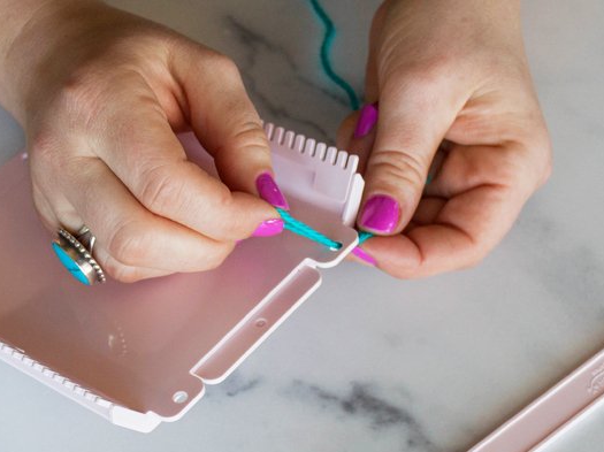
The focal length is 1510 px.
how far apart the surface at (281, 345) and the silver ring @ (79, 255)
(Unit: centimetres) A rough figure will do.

7

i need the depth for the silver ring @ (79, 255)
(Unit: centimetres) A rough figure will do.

48

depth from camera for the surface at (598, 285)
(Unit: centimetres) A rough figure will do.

51

